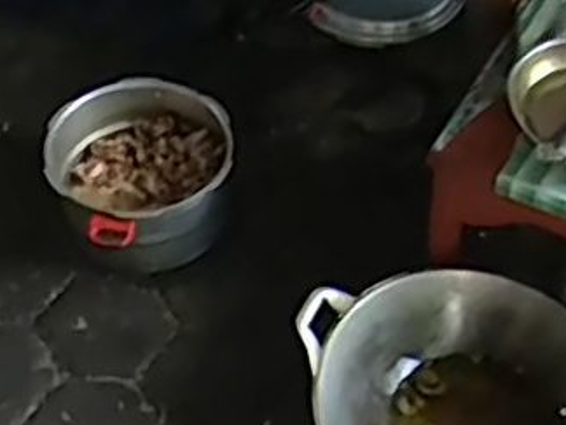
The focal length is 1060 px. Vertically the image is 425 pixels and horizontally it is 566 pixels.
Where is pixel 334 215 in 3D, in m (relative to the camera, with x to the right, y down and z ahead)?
(0.091, 0.007, 1.879)

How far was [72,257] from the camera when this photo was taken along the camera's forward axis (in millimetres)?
1729

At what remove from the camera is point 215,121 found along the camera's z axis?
5.618 feet

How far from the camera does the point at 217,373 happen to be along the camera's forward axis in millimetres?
1569

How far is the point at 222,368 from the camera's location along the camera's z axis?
1.573 m

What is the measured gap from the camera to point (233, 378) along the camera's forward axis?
156.1 cm

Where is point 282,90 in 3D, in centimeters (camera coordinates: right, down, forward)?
(-0.1, -21.8, 191.1)

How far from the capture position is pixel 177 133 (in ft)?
5.767

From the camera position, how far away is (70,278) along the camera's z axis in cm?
170.5

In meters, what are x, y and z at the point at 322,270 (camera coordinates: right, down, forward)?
(0.070, 0.104, 1.886)

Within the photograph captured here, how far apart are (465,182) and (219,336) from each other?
1.447 feet

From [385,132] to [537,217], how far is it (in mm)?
504

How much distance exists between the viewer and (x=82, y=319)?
1.653 meters

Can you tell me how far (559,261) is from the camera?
161.2cm

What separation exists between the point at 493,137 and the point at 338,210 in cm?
54.1
